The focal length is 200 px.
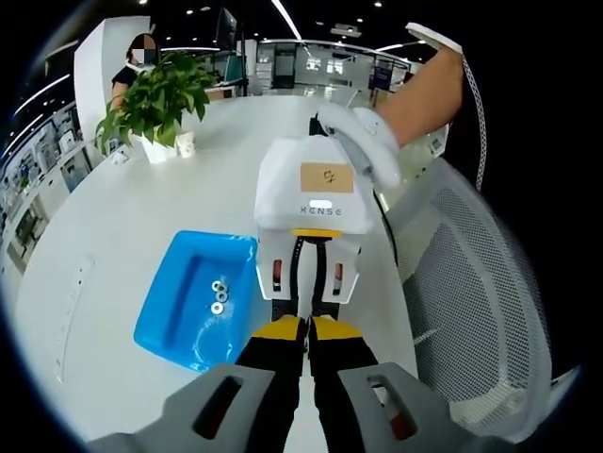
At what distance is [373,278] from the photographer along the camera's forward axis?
0.271 meters

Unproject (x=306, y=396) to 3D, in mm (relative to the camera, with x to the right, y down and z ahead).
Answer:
(1, 182, 157)

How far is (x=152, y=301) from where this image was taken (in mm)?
170

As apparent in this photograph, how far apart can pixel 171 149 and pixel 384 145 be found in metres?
0.644

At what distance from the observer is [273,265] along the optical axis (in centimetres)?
15.7

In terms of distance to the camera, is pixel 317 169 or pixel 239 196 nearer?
pixel 317 169

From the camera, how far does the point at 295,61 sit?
4309 mm

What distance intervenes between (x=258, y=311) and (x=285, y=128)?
2.208ft

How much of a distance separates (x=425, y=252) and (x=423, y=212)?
0.070 m

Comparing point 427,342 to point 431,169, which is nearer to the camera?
point 427,342

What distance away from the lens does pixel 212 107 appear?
3.545 feet

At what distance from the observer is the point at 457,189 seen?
0.788 feet

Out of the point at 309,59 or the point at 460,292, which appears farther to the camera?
the point at 309,59

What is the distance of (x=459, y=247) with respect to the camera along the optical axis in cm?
22.7

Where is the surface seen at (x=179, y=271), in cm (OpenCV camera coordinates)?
(-17.6, 6.1, 23.4)

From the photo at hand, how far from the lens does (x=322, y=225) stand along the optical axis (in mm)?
97

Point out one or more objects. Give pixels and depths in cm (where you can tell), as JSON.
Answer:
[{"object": "mesh chair", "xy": [471, 282]}, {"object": "container", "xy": [174, 311], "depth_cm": 20.3}]

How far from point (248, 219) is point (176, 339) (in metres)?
0.228
